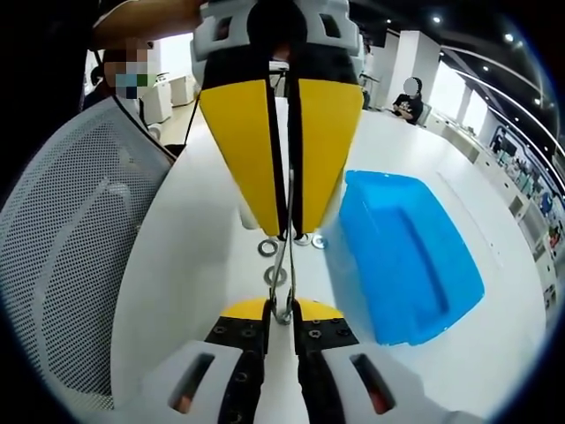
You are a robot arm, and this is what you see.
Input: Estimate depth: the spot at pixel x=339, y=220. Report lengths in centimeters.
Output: 20
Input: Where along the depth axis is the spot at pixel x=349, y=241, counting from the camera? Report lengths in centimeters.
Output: 18
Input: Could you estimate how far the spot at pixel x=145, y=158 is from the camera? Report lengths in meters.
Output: 0.21
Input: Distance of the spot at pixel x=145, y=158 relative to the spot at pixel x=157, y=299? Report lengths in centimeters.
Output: 20
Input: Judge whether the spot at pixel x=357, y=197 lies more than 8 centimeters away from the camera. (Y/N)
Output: Y
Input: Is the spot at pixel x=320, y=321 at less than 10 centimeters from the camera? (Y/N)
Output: Y
